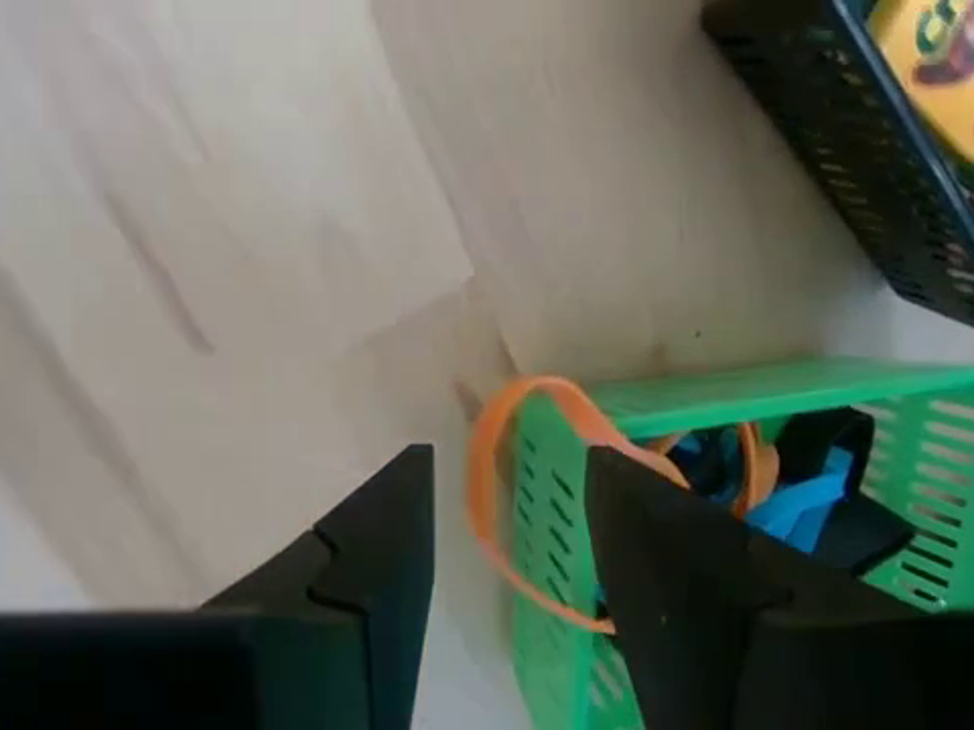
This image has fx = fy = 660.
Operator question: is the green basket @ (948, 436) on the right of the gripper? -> Yes
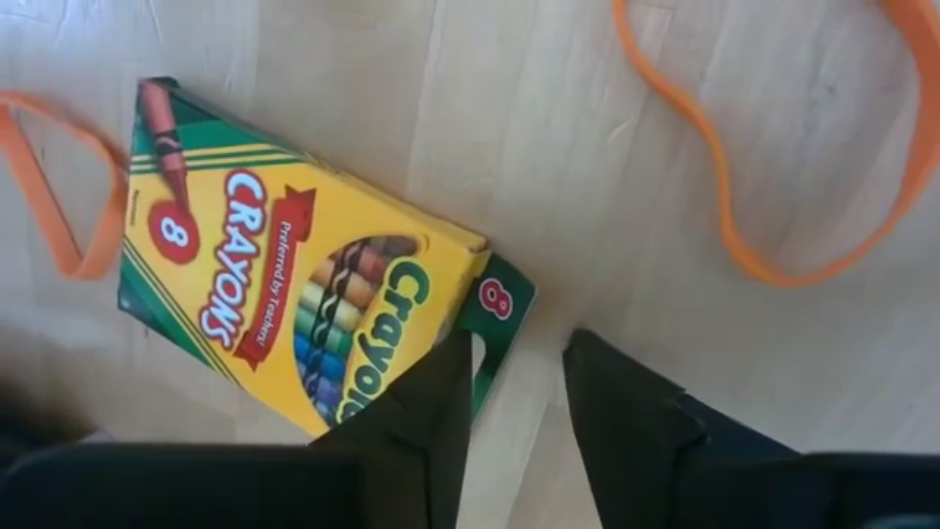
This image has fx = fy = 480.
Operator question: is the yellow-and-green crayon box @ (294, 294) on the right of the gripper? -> No
